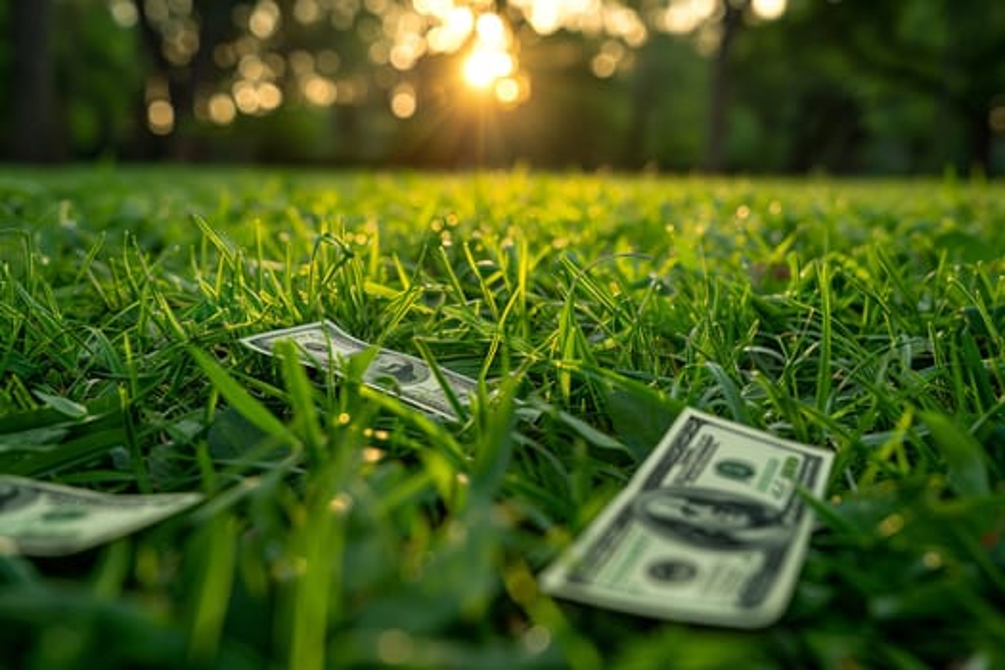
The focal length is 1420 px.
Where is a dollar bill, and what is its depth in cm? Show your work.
Position in the image: (701, 529)
Endpoints: (556, 594), (831, 460)
Apparent span = √((831 - 556)² + (594 - 460)²) = 306 px
Physical span ≈ 10.3 cm
Depth = focal length · physical span / apparent span = 1420 · 10.3 / 306 = 47.8 cm
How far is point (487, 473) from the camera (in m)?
0.50
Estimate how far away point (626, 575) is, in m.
0.45
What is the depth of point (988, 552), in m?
0.47
